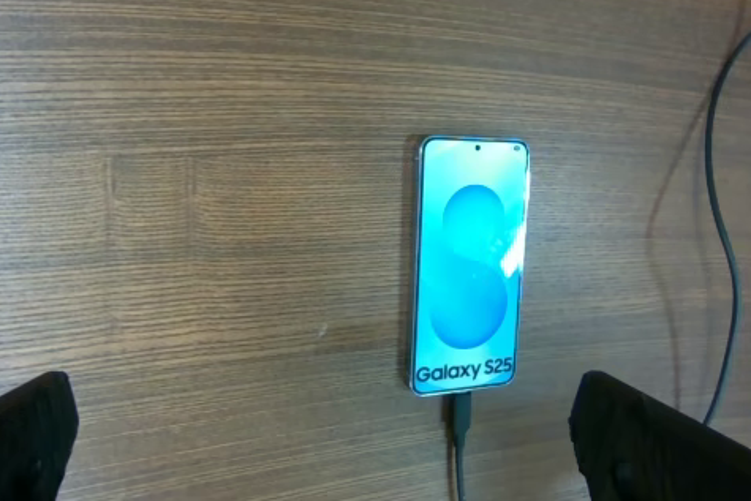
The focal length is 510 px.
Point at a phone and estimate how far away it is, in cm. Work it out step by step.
Pixel: (473, 168)
Edge pixels: (462, 391), (475, 137)
Size in the image = sqrt((475 - 462)^2 + (391 - 137)^2) = 254 px
True size ≈ 14.7 cm
Distance = focal length * true size / size in the image = 510 * 14.7 / 254 = 29.5 cm
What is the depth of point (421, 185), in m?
0.28
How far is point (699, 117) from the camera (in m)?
0.35
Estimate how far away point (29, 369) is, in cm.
23.3
